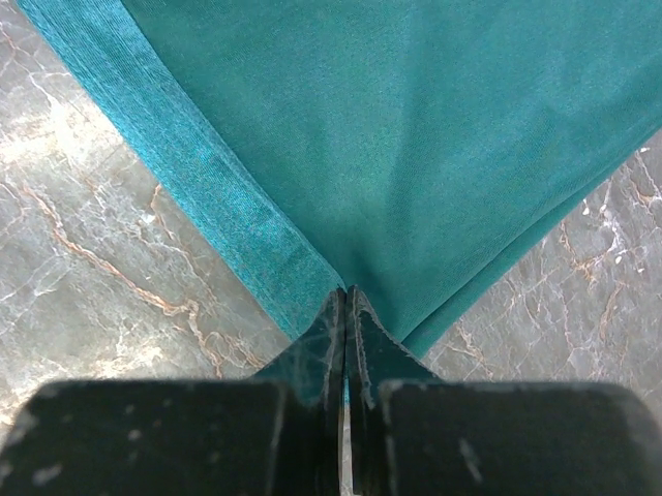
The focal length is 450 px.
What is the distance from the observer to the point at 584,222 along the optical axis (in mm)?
201

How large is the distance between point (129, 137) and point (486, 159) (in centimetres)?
13.4

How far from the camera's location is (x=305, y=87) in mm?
162

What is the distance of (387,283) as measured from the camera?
0.18 m

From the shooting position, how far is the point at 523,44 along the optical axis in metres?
0.18

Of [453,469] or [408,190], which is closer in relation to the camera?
[453,469]

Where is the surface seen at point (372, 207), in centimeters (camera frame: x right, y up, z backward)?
(1.6, 1.6, -17.1)

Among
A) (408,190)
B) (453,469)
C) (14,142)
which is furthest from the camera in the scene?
(408,190)

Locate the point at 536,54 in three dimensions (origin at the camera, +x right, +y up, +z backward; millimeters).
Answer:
(85, 81, -181)

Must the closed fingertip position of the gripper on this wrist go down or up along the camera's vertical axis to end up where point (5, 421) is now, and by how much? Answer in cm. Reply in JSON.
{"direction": "down", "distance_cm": 4.0}

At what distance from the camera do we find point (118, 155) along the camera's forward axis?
0.15 meters

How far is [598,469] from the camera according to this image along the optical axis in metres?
0.03

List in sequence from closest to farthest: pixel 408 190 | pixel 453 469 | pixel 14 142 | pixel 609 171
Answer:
pixel 453 469 → pixel 14 142 → pixel 408 190 → pixel 609 171

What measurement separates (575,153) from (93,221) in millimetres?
192

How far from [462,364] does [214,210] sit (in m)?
0.12

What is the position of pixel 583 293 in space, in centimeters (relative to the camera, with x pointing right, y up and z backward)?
(11.9, -2.2, -20.5)

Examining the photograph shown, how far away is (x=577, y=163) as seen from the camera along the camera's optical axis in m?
0.19

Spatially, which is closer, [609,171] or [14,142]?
[14,142]

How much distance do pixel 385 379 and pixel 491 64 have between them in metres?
0.15

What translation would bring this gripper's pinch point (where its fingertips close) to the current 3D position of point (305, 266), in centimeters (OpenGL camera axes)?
(-1.5, 1.1, -1.6)

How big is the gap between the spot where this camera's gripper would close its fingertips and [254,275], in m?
0.04

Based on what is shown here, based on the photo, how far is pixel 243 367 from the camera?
169 millimetres

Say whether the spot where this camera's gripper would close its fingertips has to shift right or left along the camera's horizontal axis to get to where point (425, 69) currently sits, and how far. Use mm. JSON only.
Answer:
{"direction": "right", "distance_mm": 31}

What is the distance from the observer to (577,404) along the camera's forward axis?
3.2 cm

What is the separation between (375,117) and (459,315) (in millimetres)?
88

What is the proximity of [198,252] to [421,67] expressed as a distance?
0.11m
